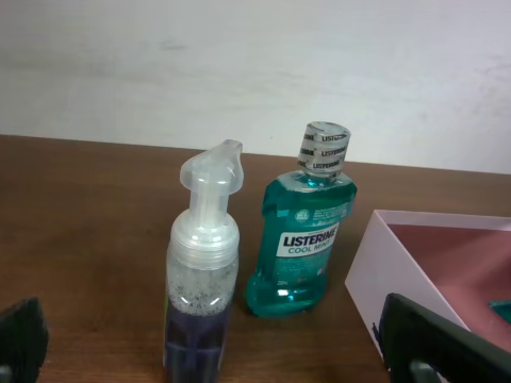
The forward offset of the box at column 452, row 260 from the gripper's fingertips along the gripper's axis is 207 mm.
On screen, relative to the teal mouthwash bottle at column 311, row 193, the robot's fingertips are lower.
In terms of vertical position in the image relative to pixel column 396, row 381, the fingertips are further up.
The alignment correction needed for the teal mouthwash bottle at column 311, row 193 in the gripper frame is 68 mm right and 37 mm down.
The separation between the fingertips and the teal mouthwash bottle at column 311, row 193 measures 169 mm.
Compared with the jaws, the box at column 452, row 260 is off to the right.
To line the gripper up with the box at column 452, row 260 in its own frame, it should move 236 mm right and 139 mm down.
